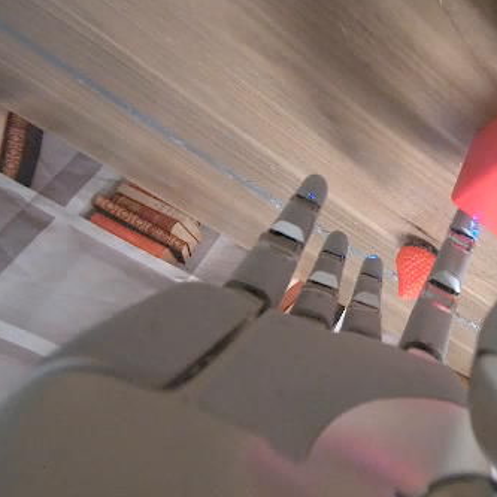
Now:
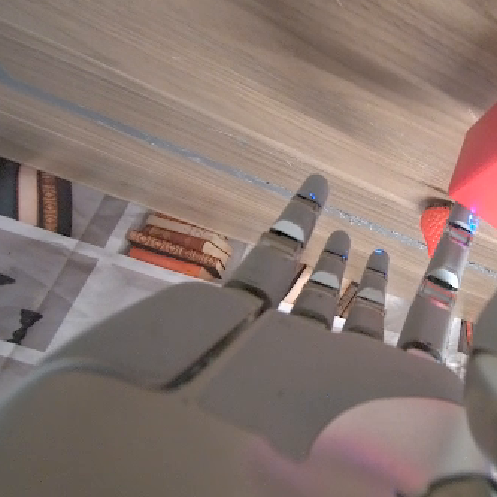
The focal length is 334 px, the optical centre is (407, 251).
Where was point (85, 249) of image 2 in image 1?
[43, 204]
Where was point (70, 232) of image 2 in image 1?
[31, 182]
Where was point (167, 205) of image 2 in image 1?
[142, 178]
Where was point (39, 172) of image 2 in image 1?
[10, 114]
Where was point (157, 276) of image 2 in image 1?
[116, 248]
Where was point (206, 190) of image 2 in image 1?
[184, 173]
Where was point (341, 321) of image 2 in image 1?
hidden
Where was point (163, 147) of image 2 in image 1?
[145, 121]
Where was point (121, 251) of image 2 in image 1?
[83, 214]
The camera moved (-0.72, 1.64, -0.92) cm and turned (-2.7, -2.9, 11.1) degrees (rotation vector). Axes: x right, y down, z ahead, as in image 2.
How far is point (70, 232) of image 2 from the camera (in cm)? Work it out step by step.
Same point in image 1: (31, 182)
Lens distortion: small, but non-square pixels can throw off triangulation
Depth ≈ 50.9 cm
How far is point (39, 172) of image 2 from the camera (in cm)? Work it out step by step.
Same point in image 1: (10, 114)
Lens distortion: small, but non-square pixels can throw off triangulation
Depth ≈ 50.0 cm
